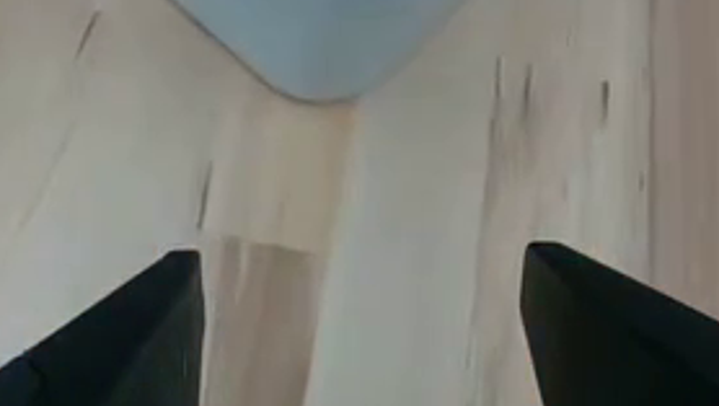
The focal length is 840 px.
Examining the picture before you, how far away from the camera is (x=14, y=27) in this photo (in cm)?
24.6

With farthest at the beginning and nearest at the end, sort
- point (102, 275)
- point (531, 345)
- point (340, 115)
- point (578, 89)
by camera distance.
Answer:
point (578, 89) → point (340, 115) → point (102, 275) → point (531, 345)

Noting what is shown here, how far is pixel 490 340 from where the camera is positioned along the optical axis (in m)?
0.25

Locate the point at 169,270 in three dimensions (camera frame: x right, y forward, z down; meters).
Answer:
(-0.022, 0.096, 0.008)

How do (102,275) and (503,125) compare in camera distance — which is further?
(503,125)

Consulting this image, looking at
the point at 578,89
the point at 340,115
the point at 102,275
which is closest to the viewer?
the point at 102,275

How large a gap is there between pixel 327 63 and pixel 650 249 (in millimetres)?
119

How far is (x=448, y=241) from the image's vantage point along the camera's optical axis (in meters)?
0.26

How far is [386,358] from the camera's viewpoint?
241 millimetres

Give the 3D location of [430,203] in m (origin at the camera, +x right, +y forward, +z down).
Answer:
(0.021, 0.258, 0.000)

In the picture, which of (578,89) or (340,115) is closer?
(340,115)

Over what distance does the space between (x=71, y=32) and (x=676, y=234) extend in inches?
7.81

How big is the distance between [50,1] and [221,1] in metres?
0.06

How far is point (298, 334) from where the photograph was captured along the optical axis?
0.779 feet

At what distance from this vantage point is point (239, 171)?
9.75 inches

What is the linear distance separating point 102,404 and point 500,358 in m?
0.19

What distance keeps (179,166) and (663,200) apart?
0.499 feet

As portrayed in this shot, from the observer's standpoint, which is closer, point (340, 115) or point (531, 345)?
point (531, 345)

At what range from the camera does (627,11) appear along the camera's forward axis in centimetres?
29.4

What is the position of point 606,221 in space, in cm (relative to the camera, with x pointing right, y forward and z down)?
(7.6, 26.8, 0.5)

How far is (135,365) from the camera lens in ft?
0.24

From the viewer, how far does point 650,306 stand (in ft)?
0.29

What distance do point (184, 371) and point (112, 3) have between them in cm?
19.1
